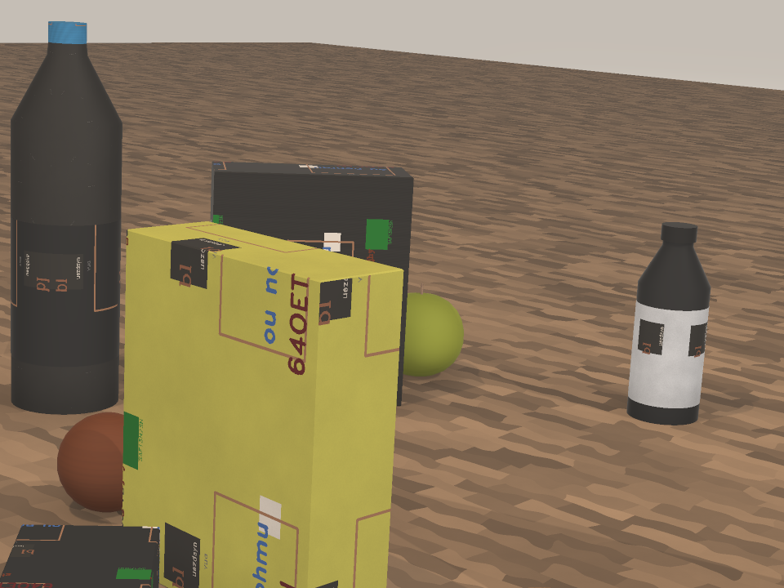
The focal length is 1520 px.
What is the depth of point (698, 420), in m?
1.306
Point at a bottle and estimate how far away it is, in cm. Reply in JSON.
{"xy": [670, 331], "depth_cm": 127.2}
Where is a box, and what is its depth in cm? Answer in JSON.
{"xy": [259, 407], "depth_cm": 82.2}
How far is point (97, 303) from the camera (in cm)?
122.3
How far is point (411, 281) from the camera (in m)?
1.823
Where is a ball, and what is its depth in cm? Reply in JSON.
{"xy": [94, 462], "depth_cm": 98.6}
